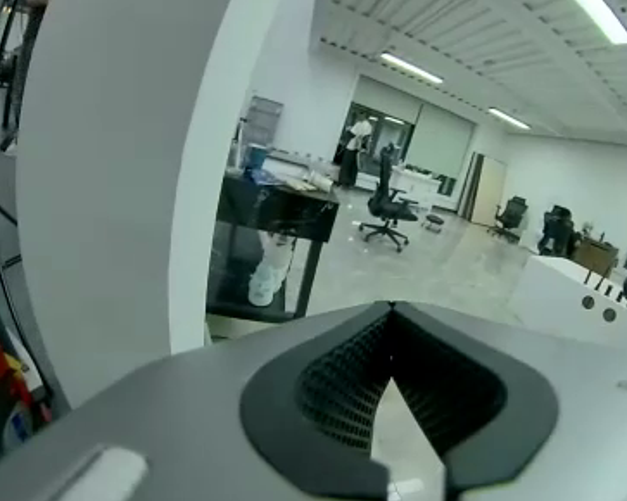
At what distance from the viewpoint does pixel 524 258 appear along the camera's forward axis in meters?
3.733

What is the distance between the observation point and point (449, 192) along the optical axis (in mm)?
4781

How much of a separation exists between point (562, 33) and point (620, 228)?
358.3cm

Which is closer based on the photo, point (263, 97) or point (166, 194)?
point (166, 194)

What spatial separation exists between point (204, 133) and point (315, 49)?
17.842ft

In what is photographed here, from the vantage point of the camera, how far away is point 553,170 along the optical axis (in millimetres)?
3530

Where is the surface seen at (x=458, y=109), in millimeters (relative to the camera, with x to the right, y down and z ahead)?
(2737, -2669, 3960)

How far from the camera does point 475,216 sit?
464.2 centimetres

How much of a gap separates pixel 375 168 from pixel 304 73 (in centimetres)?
249.3

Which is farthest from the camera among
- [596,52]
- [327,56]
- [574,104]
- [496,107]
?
[327,56]

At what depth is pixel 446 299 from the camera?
7.063ft

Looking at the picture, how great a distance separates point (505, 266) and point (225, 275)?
368.6 centimetres

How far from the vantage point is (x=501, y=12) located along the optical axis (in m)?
1.256

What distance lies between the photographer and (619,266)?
2598mm

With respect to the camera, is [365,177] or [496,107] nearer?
[496,107]

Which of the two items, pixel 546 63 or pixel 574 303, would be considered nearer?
pixel 574 303

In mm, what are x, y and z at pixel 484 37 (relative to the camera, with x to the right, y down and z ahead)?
(1974, -2548, 1975)

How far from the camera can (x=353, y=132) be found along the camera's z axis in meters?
4.863

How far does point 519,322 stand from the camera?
1.922 meters

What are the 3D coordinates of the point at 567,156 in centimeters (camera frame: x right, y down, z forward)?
(484.2, -157.3, 324.5)

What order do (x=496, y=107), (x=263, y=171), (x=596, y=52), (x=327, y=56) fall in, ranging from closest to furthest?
1. (x=263, y=171)
2. (x=596, y=52)
3. (x=496, y=107)
4. (x=327, y=56)

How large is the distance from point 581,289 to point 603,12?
216.0 cm

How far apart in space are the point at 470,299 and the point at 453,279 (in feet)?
1.242
